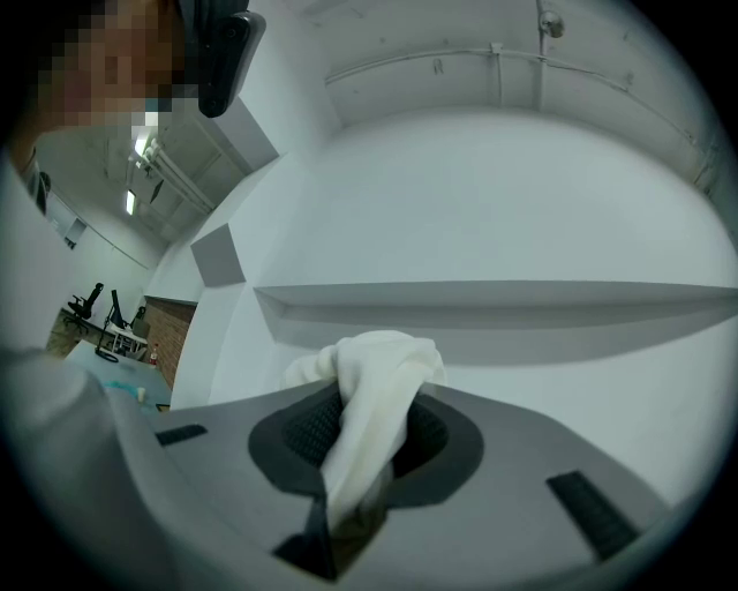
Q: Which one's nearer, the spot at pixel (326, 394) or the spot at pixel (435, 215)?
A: I'd say the spot at pixel (326, 394).
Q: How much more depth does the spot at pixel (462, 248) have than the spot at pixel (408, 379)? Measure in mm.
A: The spot at pixel (462, 248) sits 256 millimeters further back.
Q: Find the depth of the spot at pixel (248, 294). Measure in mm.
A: About 509 millimeters from the camera.
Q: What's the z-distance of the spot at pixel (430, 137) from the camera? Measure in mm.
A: Around 648 millimeters.
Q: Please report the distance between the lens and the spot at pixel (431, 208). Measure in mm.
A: Around 424 millimeters.
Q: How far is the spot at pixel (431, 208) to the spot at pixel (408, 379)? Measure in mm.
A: That's roughly 457 millimeters.
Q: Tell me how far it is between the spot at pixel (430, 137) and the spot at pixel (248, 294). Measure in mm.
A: I get 1031 millimeters.
